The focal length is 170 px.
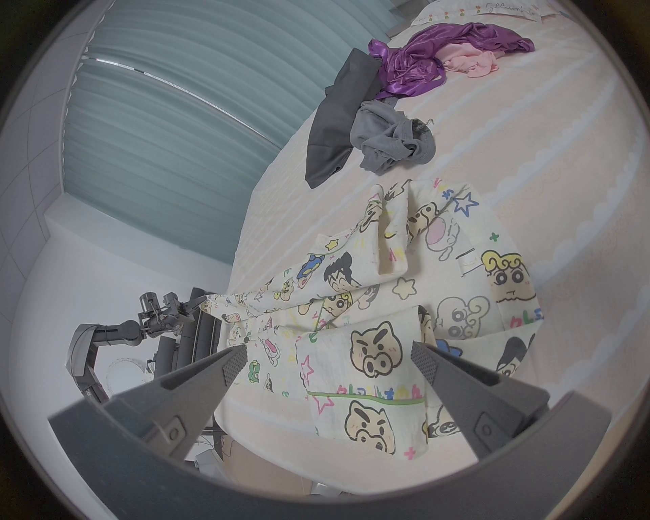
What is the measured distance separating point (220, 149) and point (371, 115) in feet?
4.992

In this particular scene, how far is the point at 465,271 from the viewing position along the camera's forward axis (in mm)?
119

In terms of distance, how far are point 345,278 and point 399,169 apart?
176mm

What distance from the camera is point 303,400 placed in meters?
0.187

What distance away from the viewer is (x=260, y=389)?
26.6 centimetres

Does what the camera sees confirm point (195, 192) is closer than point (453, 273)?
No

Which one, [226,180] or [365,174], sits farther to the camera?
[226,180]

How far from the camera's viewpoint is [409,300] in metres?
0.149

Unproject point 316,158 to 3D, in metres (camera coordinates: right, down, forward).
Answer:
(-0.019, -0.229, 0.359)

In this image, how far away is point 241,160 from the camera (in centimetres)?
130.8

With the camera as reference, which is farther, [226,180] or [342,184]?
[226,180]

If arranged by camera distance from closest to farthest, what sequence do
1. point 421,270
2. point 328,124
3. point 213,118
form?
point 421,270
point 328,124
point 213,118

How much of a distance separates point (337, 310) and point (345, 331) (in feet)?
0.169

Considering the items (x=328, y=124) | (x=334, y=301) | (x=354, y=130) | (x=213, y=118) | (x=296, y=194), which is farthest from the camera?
(x=213, y=118)

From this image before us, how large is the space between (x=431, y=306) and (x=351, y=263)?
0.258ft

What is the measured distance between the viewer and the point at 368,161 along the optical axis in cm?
23.2

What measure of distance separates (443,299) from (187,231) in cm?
235.7

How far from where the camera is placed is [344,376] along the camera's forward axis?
5.19 inches

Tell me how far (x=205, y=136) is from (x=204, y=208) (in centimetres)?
75.1

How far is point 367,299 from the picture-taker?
7.33 inches

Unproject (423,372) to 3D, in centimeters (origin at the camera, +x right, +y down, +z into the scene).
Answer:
(5.2, 5.9, 7.4)

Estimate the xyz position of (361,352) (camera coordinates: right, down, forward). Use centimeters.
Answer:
(3.0, 7.4, 13.0)

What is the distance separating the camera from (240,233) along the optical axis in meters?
1.948
